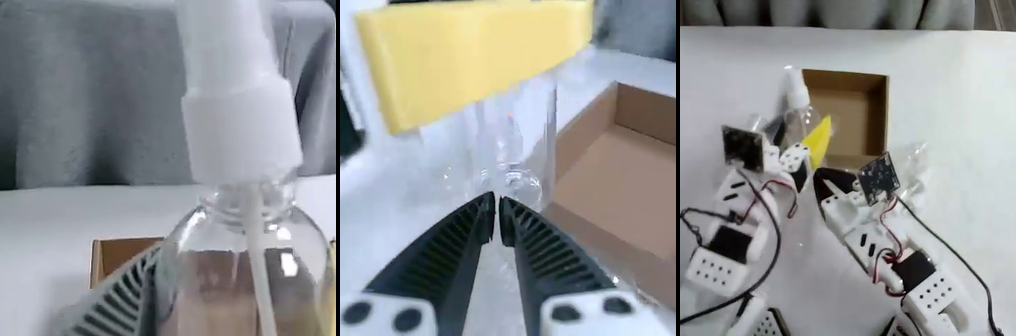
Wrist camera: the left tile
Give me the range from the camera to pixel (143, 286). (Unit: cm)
About 10.0 cm.
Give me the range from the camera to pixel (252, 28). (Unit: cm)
About 8.1 cm.
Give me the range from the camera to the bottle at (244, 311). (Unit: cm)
About 9.1 cm.
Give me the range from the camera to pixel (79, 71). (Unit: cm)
About 41.7 cm.
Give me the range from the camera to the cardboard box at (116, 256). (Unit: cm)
About 33.7 cm.
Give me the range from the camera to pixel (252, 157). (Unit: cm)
About 8.2 cm.
